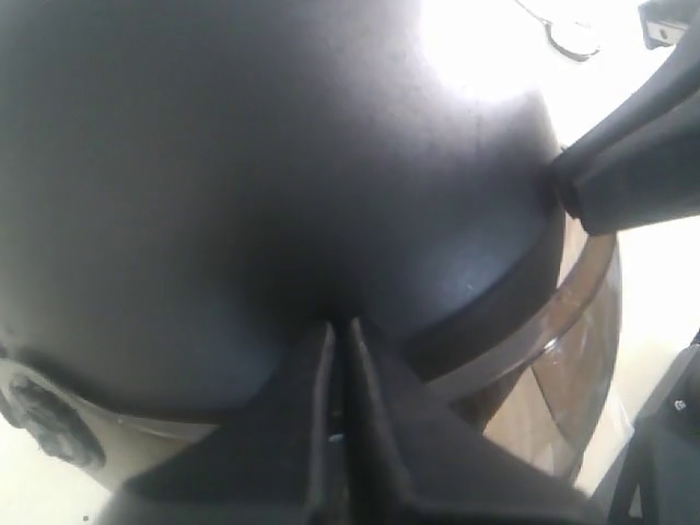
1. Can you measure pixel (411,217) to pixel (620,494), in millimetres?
About 536mm.
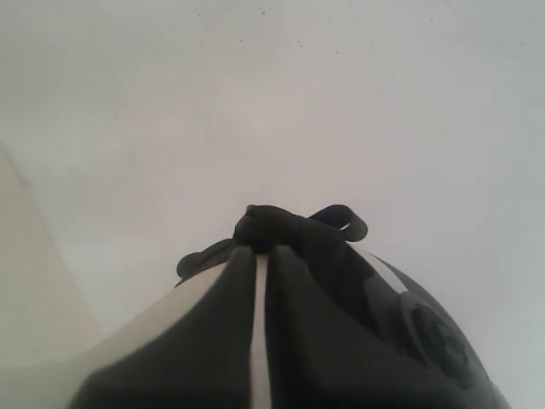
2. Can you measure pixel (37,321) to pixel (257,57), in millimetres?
About 452mm.
